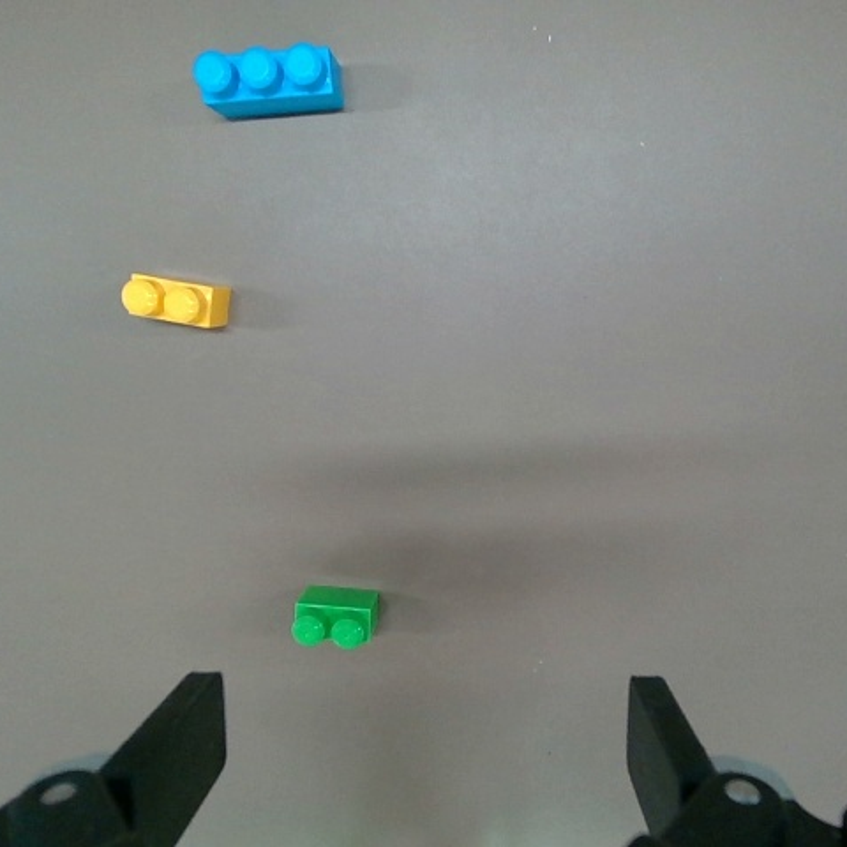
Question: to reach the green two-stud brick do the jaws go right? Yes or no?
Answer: No

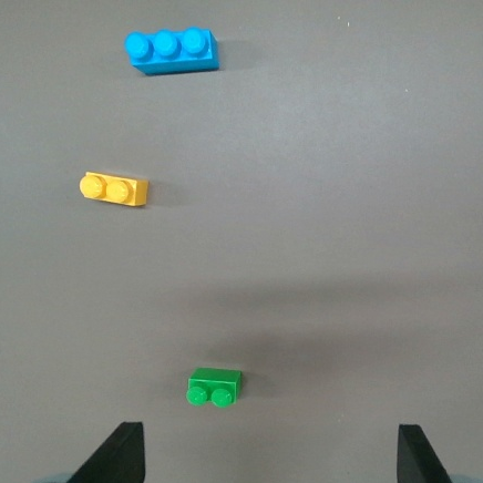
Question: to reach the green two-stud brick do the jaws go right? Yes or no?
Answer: No

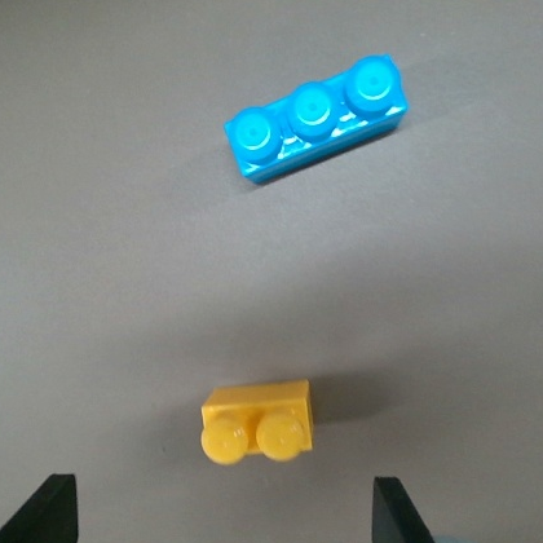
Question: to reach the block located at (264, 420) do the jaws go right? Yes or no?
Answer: Yes

